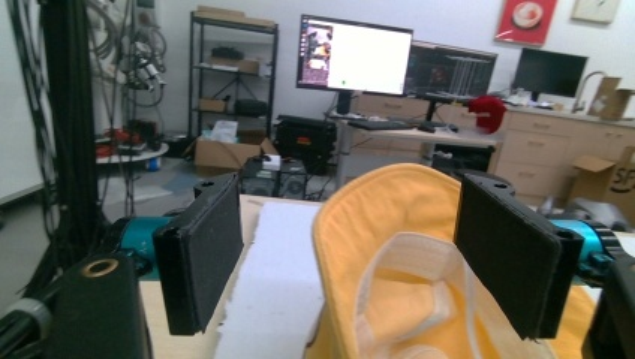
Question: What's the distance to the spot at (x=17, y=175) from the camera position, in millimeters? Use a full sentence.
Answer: In camera coordinates, the spot at (x=17, y=175) has a depth of 1756 millimeters.

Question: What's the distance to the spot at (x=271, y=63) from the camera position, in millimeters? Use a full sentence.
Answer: In camera coordinates, the spot at (x=271, y=63) has a depth of 2911 millimeters.

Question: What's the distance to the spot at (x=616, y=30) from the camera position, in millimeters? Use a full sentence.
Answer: In camera coordinates, the spot at (x=616, y=30) has a depth of 3281 millimeters.

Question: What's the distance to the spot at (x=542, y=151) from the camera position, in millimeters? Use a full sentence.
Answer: In camera coordinates, the spot at (x=542, y=151) has a depth of 2847 millimeters.

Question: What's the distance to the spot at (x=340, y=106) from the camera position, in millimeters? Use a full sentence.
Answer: In camera coordinates, the spot at (x=340, y=106) has a depth of 1926 millimeters.

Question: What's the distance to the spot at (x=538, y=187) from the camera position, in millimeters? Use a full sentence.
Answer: In camera coordinates, the spot at (x=538, y=187) has a depth of 2909 millimeters.

